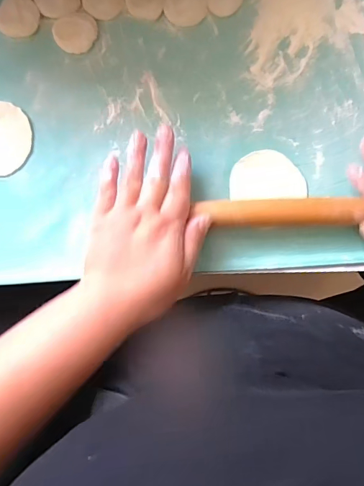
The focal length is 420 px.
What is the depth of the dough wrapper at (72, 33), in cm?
38.0
